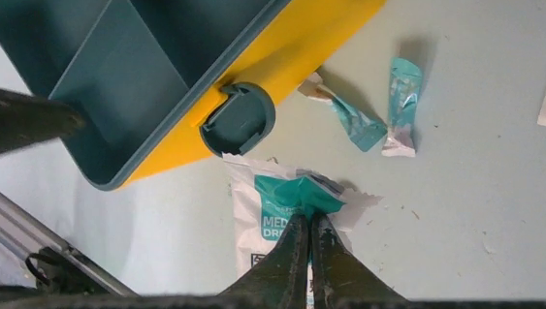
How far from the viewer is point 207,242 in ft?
1.362

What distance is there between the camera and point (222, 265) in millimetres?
410

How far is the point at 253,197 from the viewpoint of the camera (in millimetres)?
145

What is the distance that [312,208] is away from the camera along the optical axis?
138 millimetres

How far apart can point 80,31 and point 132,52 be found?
56 millimetres

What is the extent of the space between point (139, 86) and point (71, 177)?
0.283 m

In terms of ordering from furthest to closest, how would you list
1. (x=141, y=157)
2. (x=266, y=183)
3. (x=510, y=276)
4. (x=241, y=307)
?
(x=510, y=276) → (x=141, y=157) → (x=266, y=183) → (x=241, y=307)

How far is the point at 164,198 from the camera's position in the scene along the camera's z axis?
0.434 metres

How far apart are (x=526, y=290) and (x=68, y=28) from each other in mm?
367

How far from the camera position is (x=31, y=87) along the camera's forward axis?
0.964 feet

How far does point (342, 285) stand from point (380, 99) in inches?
9.33

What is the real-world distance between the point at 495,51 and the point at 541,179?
0.289 feet

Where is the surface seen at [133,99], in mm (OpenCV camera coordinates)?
(-90, -35, 282)

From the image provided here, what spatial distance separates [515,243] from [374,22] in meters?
0.182

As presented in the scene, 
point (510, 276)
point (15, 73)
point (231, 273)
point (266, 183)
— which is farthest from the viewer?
point (15, 73)

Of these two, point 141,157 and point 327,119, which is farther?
point 327,119

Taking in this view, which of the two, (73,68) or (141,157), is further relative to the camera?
(73,68)

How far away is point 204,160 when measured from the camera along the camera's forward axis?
39.7 centimetres

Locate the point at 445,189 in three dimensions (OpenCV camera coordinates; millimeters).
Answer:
(124, 25, 287)

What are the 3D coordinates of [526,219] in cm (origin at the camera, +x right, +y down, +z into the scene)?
(17.0, 4.3, 26.2)

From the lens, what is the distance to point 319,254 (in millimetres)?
102

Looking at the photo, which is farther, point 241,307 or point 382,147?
point 382,147

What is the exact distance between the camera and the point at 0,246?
2.024 ft
